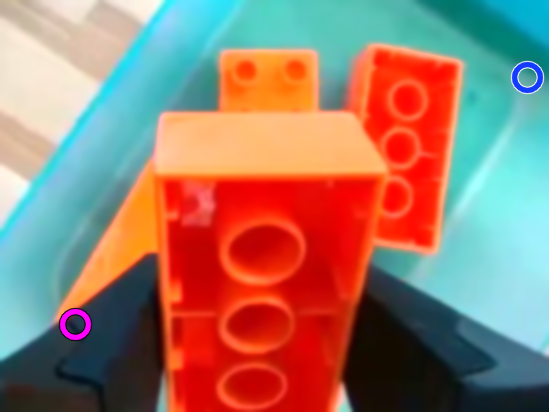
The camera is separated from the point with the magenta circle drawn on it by 7.1 cm.
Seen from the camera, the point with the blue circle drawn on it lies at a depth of 20.9 cm.
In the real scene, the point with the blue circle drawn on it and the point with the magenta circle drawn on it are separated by 19.5 cm, point to point.
